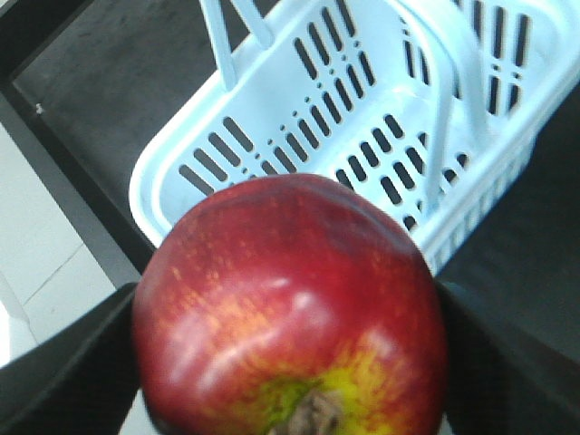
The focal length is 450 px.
Checking: how far is pixel <308, 219> from my camera right now? Round it. 0.10 meters
What's the depth of pixel <228, 155> in this frame? Round it. 0.36 meters
Please report the distance between the lens and pixel <217, 293>. Round it. 0.09 meters
Could you estimate how far pixel <157, 53> is from the camera? Round it. 0.64 meters
From this vantage point, how far off is pixel <298, 227>? Round it. 0.10 meters
From the camera's point of view, is pixel <115, 149> or pixel <506, 315> farther away? Pixel <115, 149>
